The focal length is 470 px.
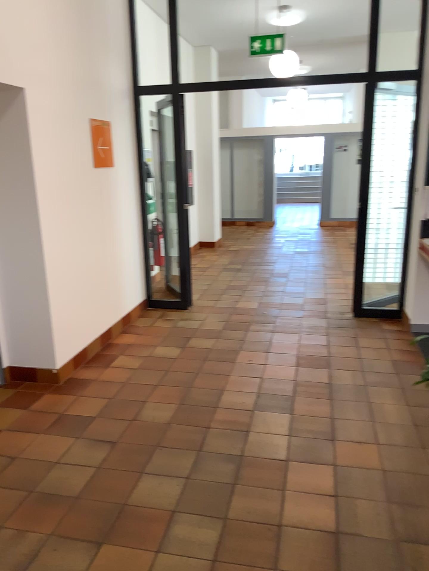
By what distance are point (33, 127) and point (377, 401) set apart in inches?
117

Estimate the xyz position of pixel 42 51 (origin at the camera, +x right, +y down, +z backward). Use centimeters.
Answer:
(-117, -156, -325)

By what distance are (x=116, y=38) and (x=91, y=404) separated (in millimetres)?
3344

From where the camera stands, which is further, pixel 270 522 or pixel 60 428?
pixel 60 428

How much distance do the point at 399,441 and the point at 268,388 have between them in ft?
3.20

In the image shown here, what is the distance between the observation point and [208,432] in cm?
289

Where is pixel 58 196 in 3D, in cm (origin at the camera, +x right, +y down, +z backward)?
(-115, -61, -351)

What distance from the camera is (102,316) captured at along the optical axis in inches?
172

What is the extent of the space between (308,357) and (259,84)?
268 centimetres

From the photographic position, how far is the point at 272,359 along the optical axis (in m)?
3.93

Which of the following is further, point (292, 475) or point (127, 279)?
point (127, 279)

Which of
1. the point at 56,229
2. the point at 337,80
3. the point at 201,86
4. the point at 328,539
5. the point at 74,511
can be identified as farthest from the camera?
the point at 201,86

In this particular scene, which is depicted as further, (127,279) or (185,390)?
(127,279)

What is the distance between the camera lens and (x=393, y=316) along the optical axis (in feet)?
15.9

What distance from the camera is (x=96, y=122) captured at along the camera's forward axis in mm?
4090

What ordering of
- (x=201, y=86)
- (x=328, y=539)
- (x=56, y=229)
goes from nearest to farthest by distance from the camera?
(x=328, y=539) < (x=56, y=229) < (x=201, y=86)

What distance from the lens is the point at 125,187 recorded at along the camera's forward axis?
477 cm

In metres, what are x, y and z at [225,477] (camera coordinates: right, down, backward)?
(0.06, 1.04, -2.49)

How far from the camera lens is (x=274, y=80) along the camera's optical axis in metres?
4.67

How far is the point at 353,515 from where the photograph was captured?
2193 millimetres

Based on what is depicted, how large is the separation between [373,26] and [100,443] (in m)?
4.14

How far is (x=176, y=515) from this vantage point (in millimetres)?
2230

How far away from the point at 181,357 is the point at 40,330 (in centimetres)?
116
